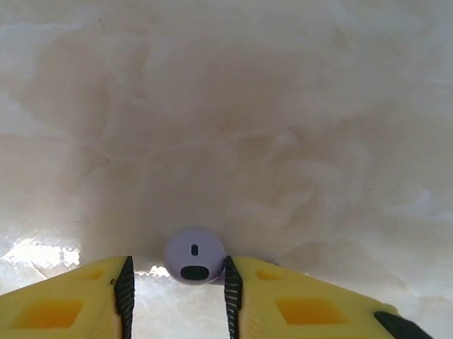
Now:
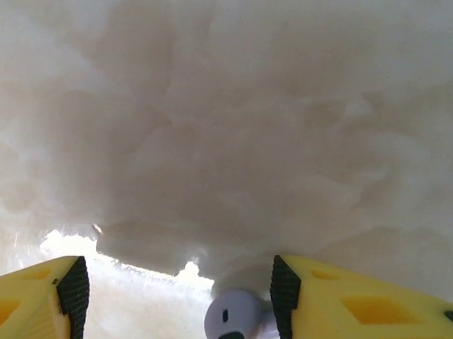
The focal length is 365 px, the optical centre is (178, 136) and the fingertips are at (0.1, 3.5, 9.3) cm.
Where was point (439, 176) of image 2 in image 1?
[354, 196]
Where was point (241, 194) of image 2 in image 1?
[182, 223]
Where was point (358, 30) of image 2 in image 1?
[280, 70]
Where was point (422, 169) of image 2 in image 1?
[340, 190]
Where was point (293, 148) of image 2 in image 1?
[228, 179]
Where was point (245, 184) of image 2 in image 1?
[185, 214]
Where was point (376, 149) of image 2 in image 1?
[301, 175]
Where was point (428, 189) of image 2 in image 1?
[346, 207]
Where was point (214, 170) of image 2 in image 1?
[155, 203]
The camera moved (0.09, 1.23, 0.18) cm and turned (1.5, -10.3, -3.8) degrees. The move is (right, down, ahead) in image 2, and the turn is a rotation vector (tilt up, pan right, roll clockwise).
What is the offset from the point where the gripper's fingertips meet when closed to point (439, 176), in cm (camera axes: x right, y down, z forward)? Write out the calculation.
In image 1: (354, 196)
Lens distortion: small
With the camera's turn undone = (354, 196) rotated by (-1.5, 10.3, 3.8) degrees = (439, 229)
Shift in y = 229 − 176 = 53 px
Pixels from centre = 229 − 136 = 93 px
Depth = (focal length × move down − pixels from centre × move ahead) / shift = (365 × 1.23 − 93 × 0.18) / 53 = (448.95 − 16.74) / 53 = 432.21 / 53 = 8.2 cm
Right of the camera = (x − centre x) × depth / focal length = (439 − 178) × 8.2 / 365 = 5.9 cm
Down from the camera = (y − centre y) × depth / focal length = (176 − 136) × 8.2 / 365 = 0.9 cm
Offset = (right, down, depth) − fingertips = (5.9, 0.9, 8.2) − (0.1, 3.5, 9.3) = (5.8, -2.6, -1.1) cm
Would closing now pinch that exact spot? no
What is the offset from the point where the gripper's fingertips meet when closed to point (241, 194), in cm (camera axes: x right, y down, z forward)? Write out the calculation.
In image 1: (182, 223)
Lens distortion: small
With the camera's turn undone = (182, 223) rotated by (-1.5, 10.3, 3.8) degrees = (242, 237)
Shift in y = 237 − 194 = 43 px
Pixels from centre = 237 − 136 = 101 px
Depth = (focal length × move down − pixels from centre × move ahead) / shift = (365 × 1.23 − 101 × 0.18) / 43 = (448.95 − 18.18) / 43 = 430.77 / 43 = 10.0 cm
Right of the camera = (x − centre x) × depth / focal length = (241 − 178) × 10.0 / 365 = 1.7 cm
Down from the camera = (y − centre y) × depth / focal length = (194 − 136) × 10.0 / 365 = 1.6 cm
Offset = (right, down, depth) − fingertips = (1.7, 1.6, 10.0) − (0.1, 3.5, 9.3) = (1.6, -1.9, 0.7) cm
Would closing now pinch that exact spot? maybe
